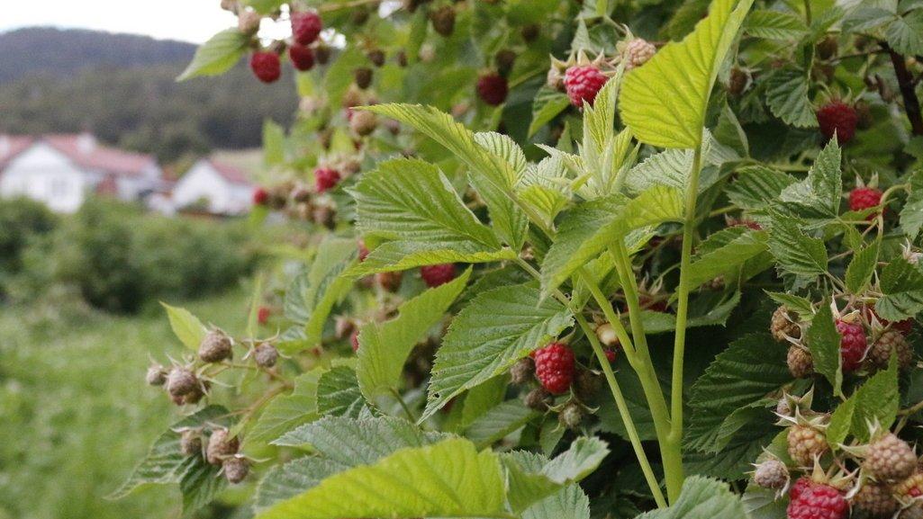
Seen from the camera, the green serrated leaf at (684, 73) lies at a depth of 42.6 centimetres.
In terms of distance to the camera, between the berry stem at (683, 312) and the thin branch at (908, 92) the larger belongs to the thin branch.
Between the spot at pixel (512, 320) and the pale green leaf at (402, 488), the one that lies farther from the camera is the spot at pixel (512, 320).
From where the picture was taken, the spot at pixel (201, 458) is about 66.4 centimetres away.
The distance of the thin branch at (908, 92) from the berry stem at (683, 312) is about 25.5 centimetres.
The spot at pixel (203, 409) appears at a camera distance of 66.7 centimetres.
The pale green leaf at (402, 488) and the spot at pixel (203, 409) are 30.4 centimetres apart.
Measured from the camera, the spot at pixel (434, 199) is 48.4 centimetres away.
